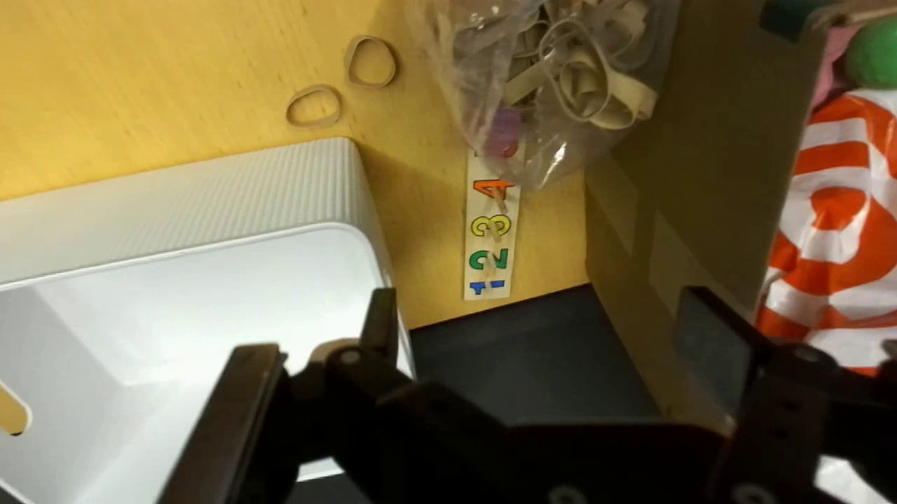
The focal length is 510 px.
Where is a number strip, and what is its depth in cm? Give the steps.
Location: (490, 237)
Edge pixels: (465, 227), (517, 228)
Size in the image = √((517 − 465)² + (228 − 227)²) = 52 px
True size ≈ 5.4 cm
Depth = focal length × true size ÷ size in the image = 510 × 5.4 ÷ 52 = 53.0 cm
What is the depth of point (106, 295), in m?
0.543
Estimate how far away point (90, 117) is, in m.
0.430
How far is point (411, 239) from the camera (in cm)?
53.9
